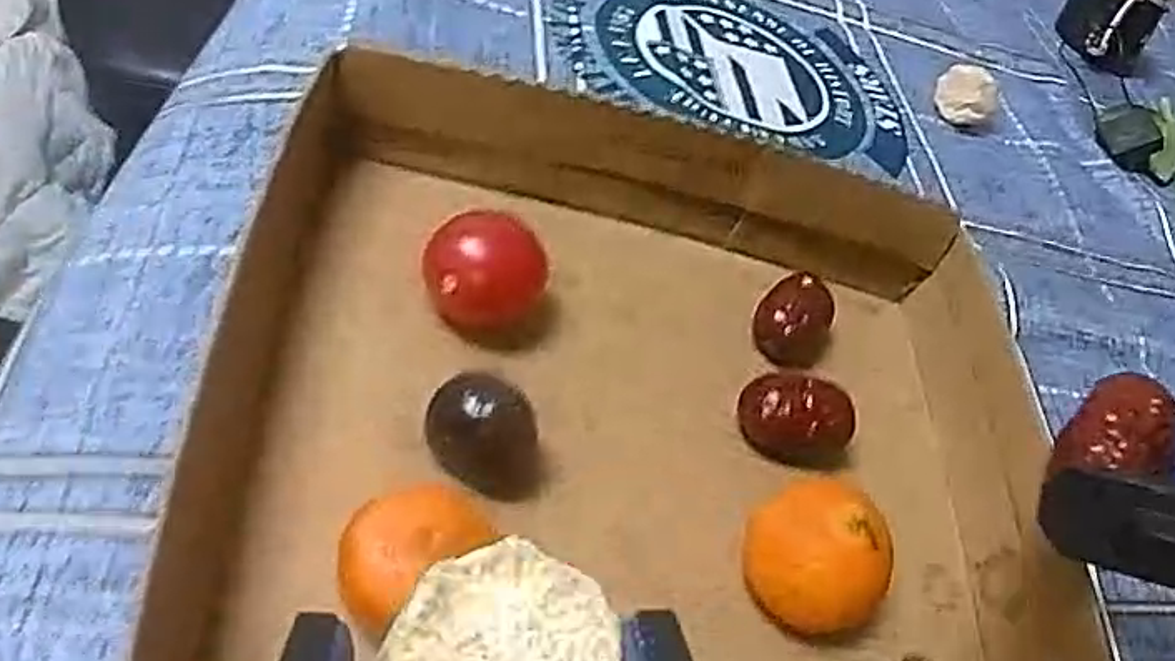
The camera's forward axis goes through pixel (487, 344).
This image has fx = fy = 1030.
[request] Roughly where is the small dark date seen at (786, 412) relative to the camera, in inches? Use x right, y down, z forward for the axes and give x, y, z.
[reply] (3.0, 0.3, 9.7)
